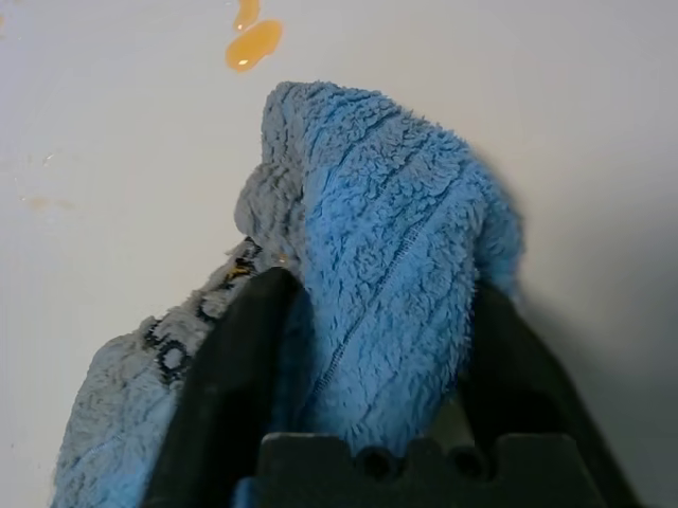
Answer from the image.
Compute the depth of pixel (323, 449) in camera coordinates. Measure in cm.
6.0 centimeters
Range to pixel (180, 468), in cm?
6.4 centimeters
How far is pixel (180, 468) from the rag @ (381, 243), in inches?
2.3 inches
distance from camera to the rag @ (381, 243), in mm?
93 millimeters
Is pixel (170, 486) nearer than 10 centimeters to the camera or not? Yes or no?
Yes
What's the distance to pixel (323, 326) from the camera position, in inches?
3.7 inches
